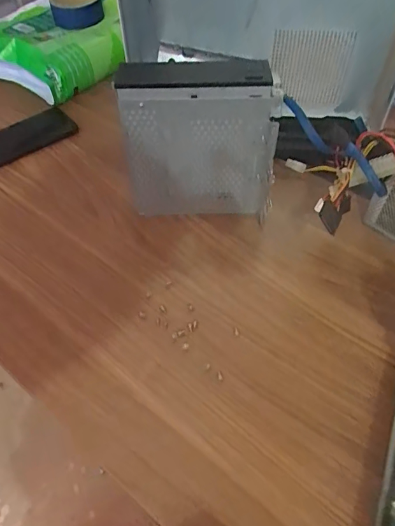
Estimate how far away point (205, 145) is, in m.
0.430
